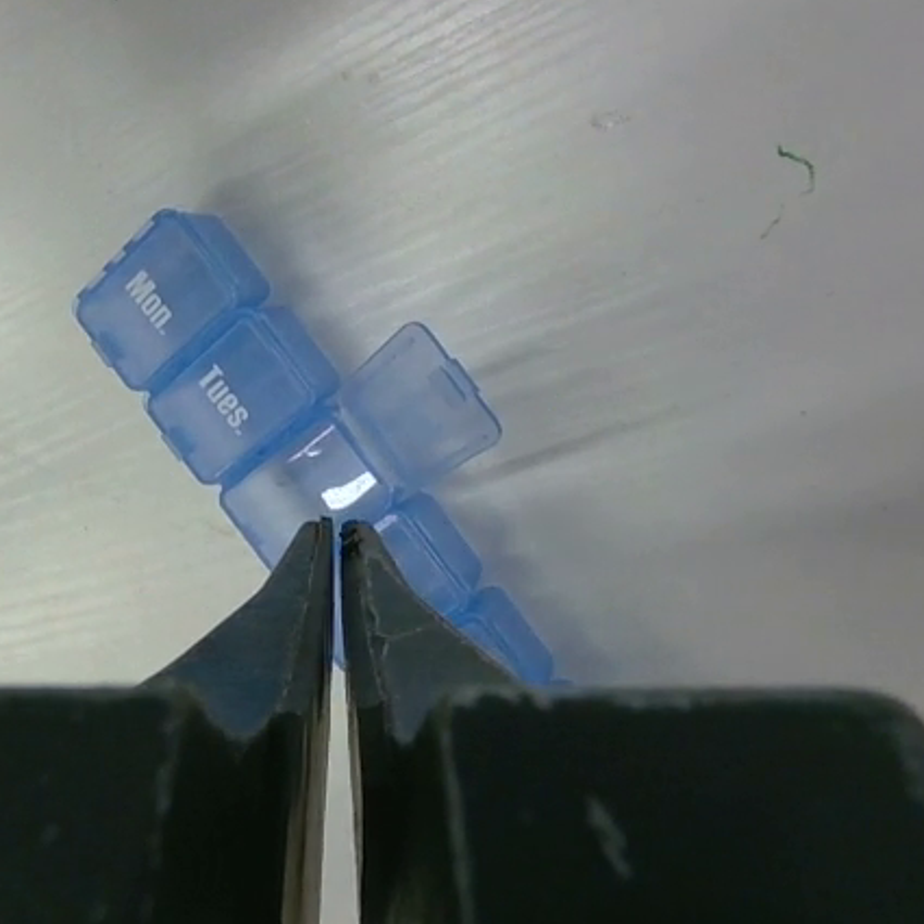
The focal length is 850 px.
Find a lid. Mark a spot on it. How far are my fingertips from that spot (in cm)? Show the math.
Where the fingertips would meet: pixel (337, 536), depth ≈ 14.9 cm
Lid: pixel (418, 414), depth ≈ 18.0 cm
Ahead = object depth - fingertip depth = 18.0 - 14.9 = 3.1 cm
Right of the fingertips ≈ 1.7 cm
Down from the fingertips ≈ -2.2 cm
Total distance = √(ahead² + right² + down²) = √(3.1² + 1.7² + (-2.2)²) = 4.2 cm
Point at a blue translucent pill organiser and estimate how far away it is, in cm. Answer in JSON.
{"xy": [296, 442], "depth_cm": 19.2}
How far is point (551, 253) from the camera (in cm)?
18.4
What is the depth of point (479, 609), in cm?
19.5
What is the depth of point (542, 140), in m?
0.180
